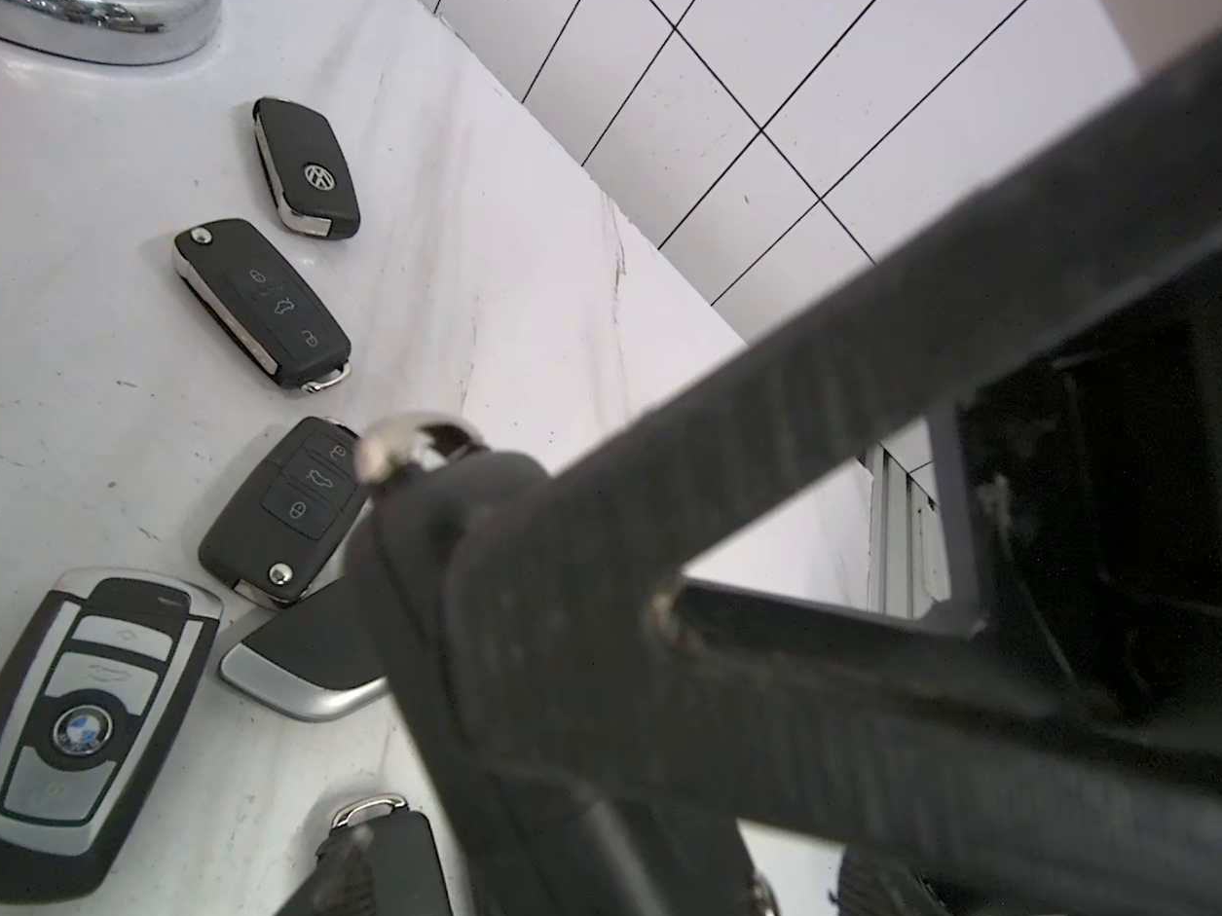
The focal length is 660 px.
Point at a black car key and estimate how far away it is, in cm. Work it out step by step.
Pixel: (254, 292)
Edge pixels: (229, 333), (298, 273)
Apparent size = sqrt((298 - 229)^2 + (333 - 273)^2) = 91 px
Real size ≈ 3.4 cm
Depth = focal length * real size / apparent size = 660 * 3.4 / 91 = 24.7 cm
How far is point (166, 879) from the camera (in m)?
0.16
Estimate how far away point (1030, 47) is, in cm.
37.6
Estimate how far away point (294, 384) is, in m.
0.24
